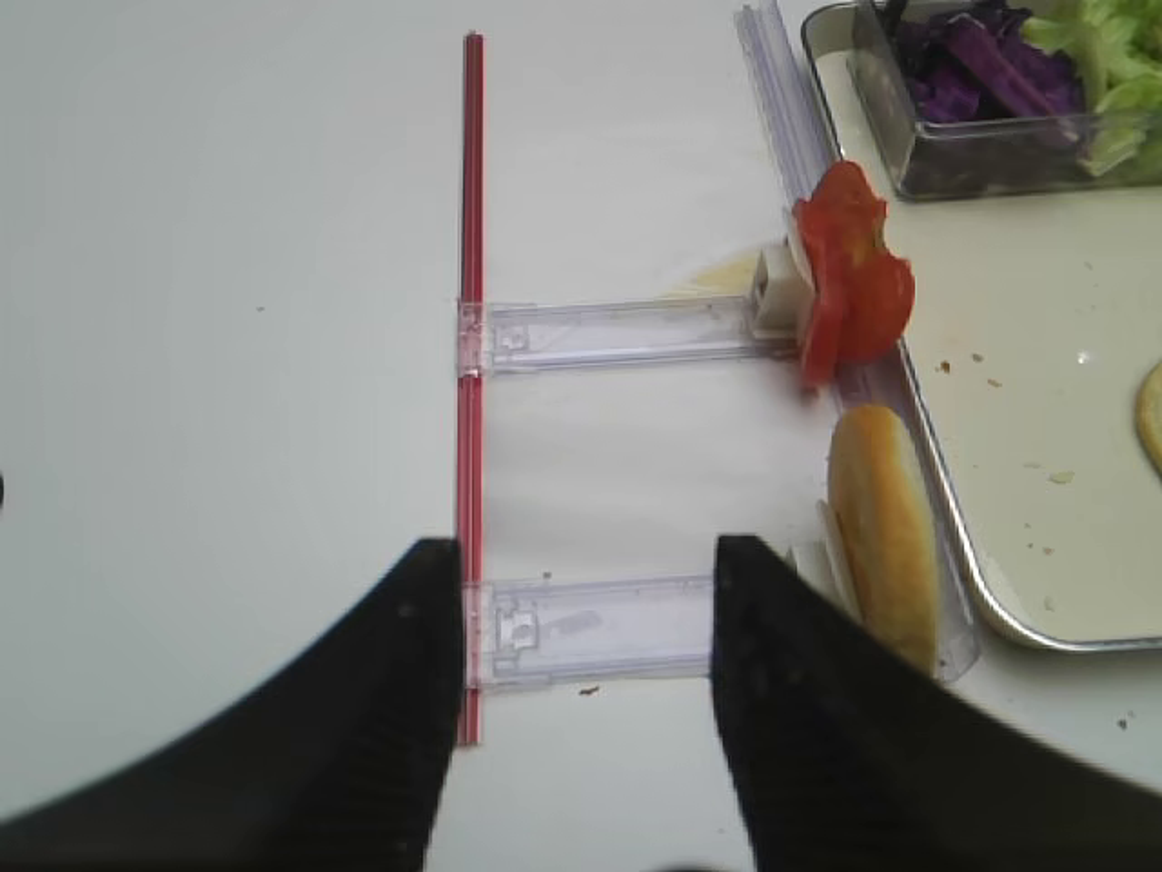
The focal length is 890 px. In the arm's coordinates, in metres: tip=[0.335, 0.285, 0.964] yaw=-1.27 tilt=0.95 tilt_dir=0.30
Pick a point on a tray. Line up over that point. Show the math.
Tray: pixel (1035, 331)
Going straight down, the gripper lands at: (581, 825)
Offset right in the image ~ 0.205 m
Offset up in the image ~ 0.198 m
Image right, in the arm's axes = (cos(yaw), sin(yaw)) = (cos(-1.27), sin(-1.27)) = (0.296, -0.955)
Image up, in the arm's axes = (-sin(yaw), cos(yaw)) = (0.955, 0.296)
Move = offset right * image right + offset up * image up = 0.205 * (0.296, -0.955) + 0.198 * (0.955, 0.296) = (0.250, -0.137) m
Goal = tip + move = (0.335, 0.285) + (0.250, -0.137) = (0.585, 0.148) m
Distance to move = sqrt(0.250**2 + (-0.137)**2) = 0.285 m
Lined up already (within 0.02 m)? 0.285 >= 0.02, so no
